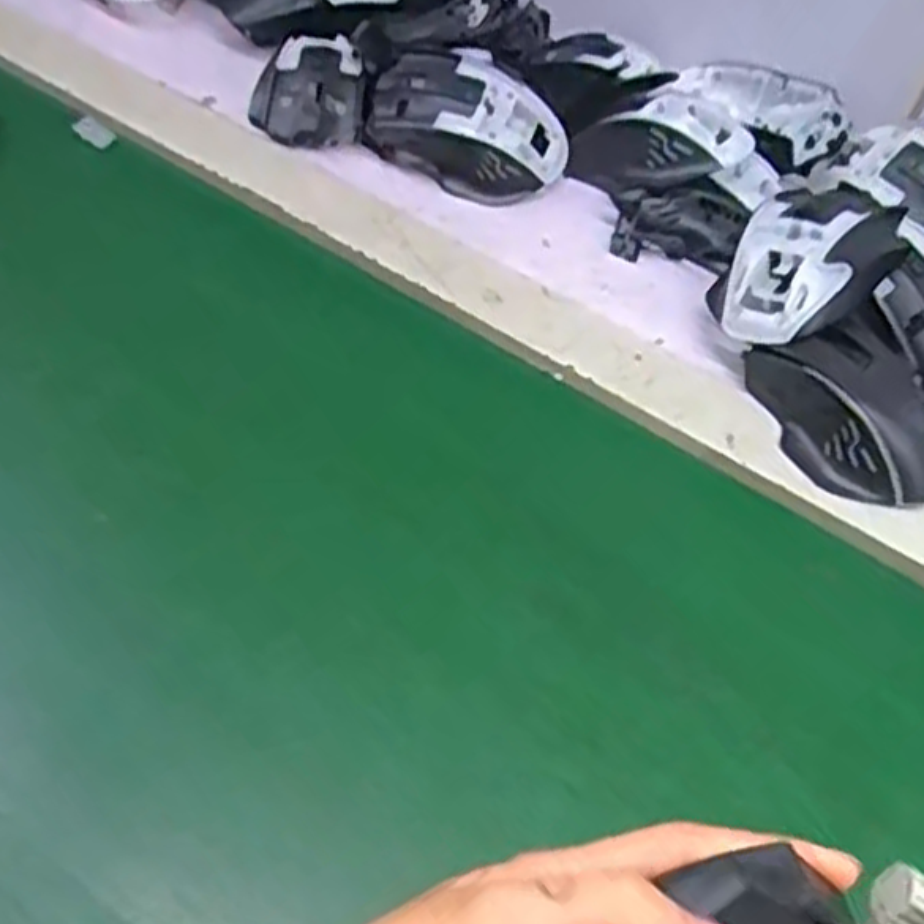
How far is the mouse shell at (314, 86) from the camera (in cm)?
61.2
